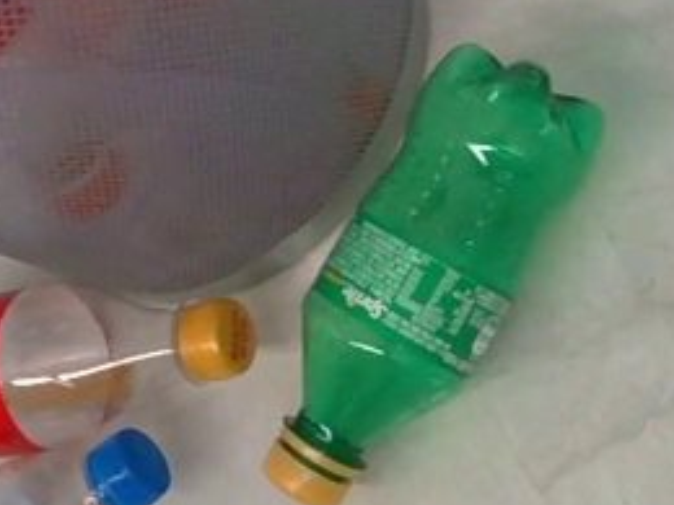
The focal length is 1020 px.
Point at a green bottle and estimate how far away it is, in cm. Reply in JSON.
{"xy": [436, 273], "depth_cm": 31.8}
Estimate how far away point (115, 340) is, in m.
0.413
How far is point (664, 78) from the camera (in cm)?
35.4
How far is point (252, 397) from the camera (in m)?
0.405
